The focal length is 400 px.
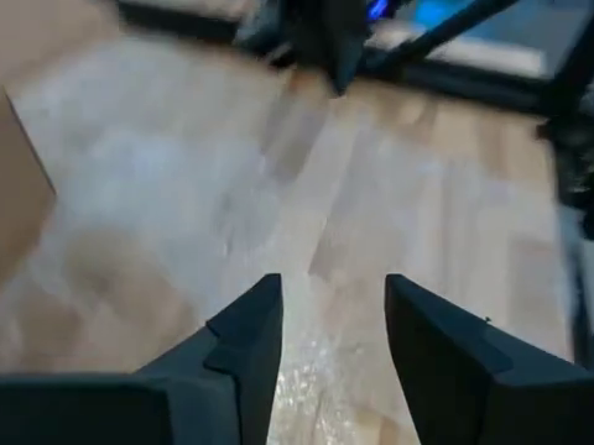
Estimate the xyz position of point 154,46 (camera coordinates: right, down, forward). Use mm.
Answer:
(-201, -248, 564)

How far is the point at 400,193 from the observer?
41.5 centimetres

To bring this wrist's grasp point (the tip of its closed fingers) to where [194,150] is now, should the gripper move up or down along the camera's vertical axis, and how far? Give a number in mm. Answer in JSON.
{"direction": "up", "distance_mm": 99}

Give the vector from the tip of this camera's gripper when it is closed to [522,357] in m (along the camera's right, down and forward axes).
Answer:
(0.025, 0.001, -0.047)

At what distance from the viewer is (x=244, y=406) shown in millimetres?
63

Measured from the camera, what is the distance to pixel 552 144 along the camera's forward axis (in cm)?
47.8

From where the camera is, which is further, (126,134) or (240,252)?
(126,134)

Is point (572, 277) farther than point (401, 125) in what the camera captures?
No

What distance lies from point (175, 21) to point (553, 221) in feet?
1.834

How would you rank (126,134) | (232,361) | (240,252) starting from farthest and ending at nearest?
(126,134) → (240,252) → (232,361)

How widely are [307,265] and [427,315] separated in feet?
0.920

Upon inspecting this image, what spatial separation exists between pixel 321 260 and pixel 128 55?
409 mm

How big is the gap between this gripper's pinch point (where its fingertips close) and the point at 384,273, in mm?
257

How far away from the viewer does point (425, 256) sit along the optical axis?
1.211ft

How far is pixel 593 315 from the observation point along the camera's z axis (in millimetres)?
340

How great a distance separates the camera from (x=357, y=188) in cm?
41.6

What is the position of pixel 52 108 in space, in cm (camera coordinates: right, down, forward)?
(-28.6, -13.4, 46.9)

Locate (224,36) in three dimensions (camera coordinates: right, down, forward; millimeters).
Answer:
(-104, -267, 576)

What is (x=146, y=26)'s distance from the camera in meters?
0.597

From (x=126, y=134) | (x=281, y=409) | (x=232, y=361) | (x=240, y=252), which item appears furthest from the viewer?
(x=126, y=134)

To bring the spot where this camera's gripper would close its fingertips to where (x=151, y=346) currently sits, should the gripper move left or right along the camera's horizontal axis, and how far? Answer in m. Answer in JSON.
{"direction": "left", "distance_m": 0.122}

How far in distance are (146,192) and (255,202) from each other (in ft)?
0.356

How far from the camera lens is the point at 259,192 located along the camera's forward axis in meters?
0.407

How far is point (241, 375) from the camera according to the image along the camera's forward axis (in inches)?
2.37

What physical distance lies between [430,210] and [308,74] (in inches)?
10.22

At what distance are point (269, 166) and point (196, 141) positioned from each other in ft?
0.294

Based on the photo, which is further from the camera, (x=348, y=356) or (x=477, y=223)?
(x=477, y=223)
